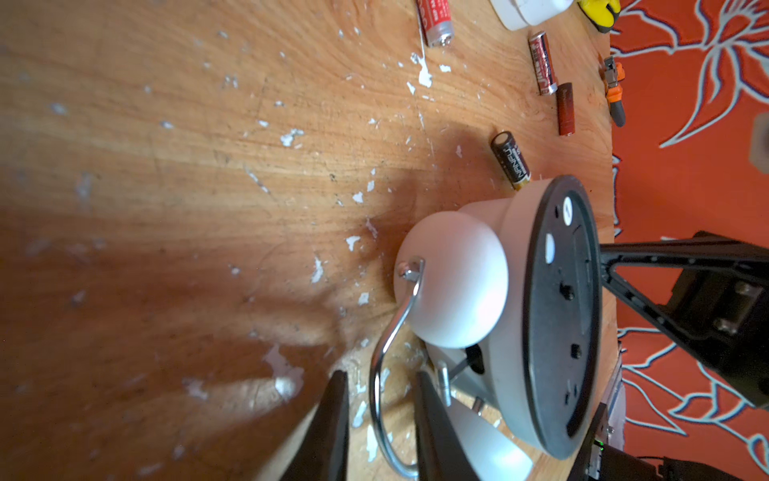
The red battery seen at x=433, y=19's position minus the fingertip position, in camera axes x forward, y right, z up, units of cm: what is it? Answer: (3.6, 2.2, 14.8)
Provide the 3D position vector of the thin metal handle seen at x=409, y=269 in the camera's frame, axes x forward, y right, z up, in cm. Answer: (9.8, 0.8, -1.3)
